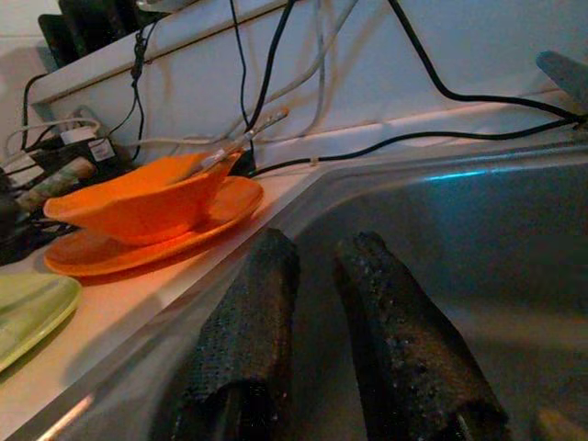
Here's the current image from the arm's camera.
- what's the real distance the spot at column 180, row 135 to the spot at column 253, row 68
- 7.2 inches.
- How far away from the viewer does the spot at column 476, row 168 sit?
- 12.9 inches.
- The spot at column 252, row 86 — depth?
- 19.1 inches.
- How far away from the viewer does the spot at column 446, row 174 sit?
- 13.3 inches.
